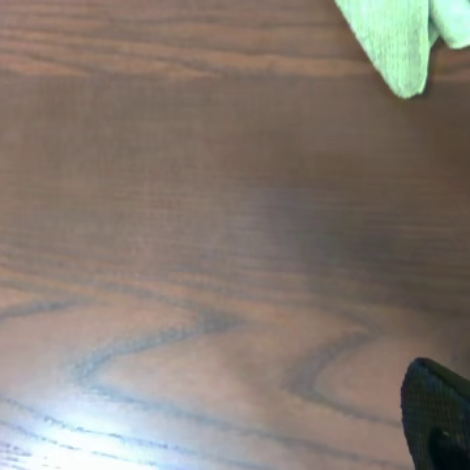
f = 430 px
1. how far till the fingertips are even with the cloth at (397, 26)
235 mm
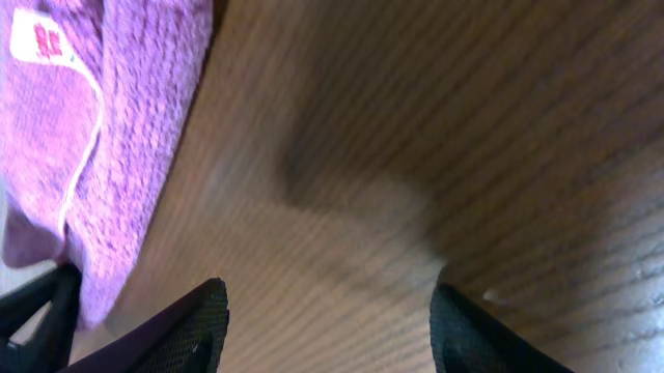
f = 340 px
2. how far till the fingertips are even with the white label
67 mm
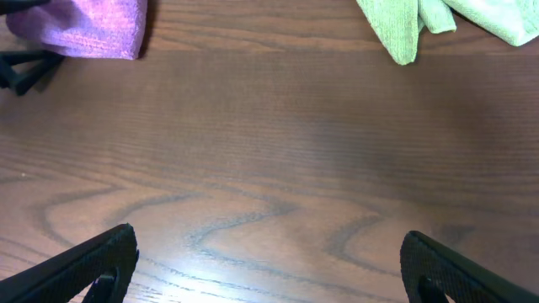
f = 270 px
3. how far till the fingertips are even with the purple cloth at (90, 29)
291 mm
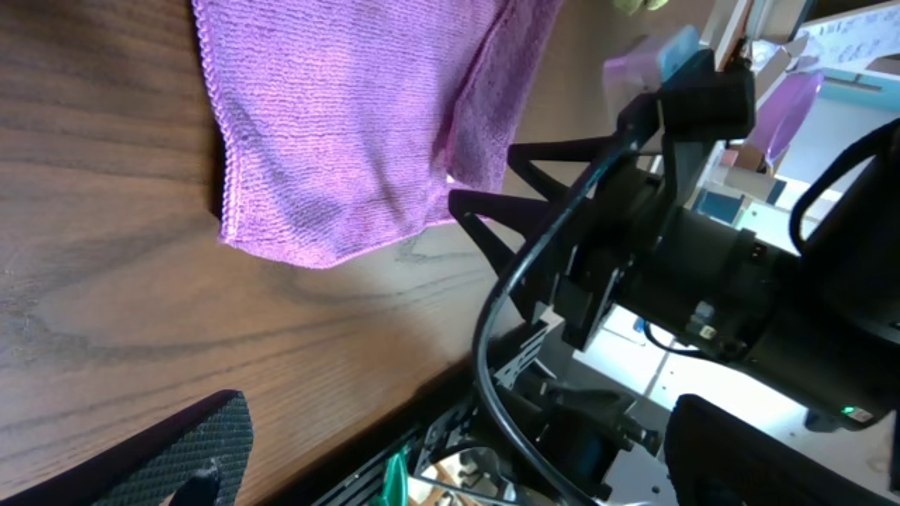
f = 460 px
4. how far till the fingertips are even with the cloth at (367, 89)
149 mm
